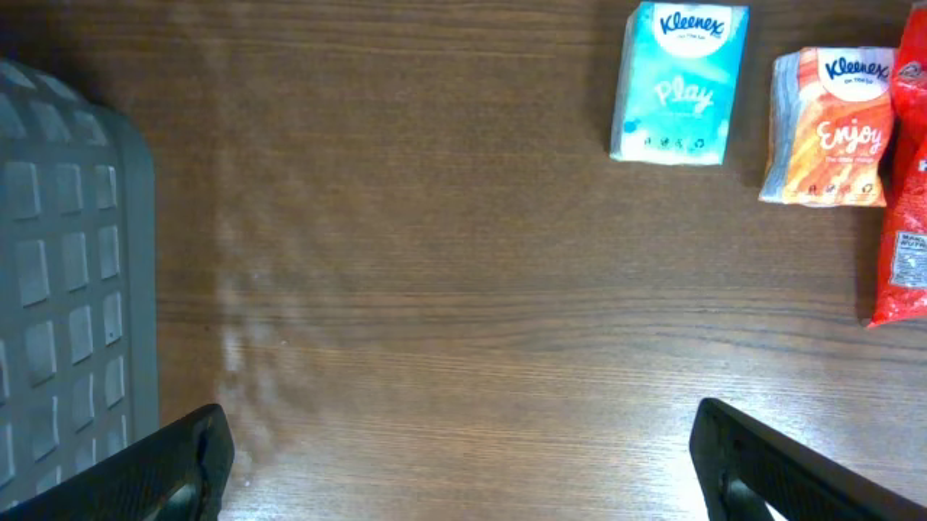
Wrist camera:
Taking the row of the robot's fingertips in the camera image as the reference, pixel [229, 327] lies above it.
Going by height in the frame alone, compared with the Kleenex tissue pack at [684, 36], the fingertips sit lower.
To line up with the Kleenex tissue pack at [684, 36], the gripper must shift right.
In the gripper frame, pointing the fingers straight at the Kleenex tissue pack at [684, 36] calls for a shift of 0.107 metres right and 0.071 metres up.
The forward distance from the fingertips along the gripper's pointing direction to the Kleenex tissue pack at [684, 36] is 0.180 metres.
